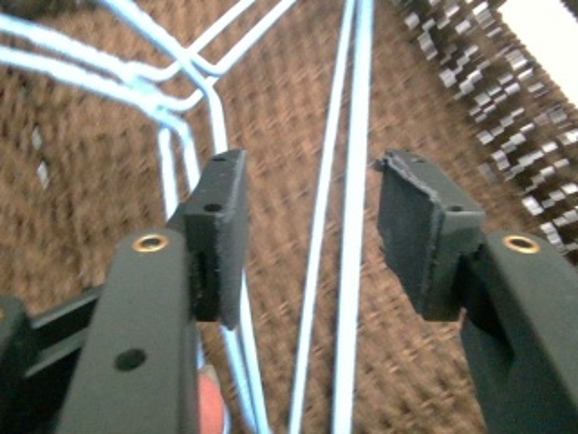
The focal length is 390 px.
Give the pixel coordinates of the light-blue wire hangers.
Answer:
(351, 235)

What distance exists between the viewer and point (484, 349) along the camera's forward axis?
74 millimetres

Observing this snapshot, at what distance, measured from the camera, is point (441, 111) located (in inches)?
10.04

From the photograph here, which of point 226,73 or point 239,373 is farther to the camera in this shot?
point 226,73

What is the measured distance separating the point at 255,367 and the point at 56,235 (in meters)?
0.11

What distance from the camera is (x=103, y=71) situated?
23.0 cm

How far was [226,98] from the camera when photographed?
23.6cm

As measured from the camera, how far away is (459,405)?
0.19m

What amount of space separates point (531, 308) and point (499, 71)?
20.1cm

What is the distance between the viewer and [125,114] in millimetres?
222

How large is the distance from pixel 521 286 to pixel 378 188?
168 mm

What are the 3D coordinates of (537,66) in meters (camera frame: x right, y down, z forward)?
(0.131, -0.079, 0.204)

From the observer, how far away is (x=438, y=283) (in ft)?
0.29

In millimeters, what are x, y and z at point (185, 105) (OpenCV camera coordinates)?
(-61, -65, 230)

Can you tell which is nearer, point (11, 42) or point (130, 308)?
point (130, 308)

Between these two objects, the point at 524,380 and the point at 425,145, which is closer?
the point at 524,380

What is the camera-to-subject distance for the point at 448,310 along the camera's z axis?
0.297 ft

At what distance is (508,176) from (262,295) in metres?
0.17
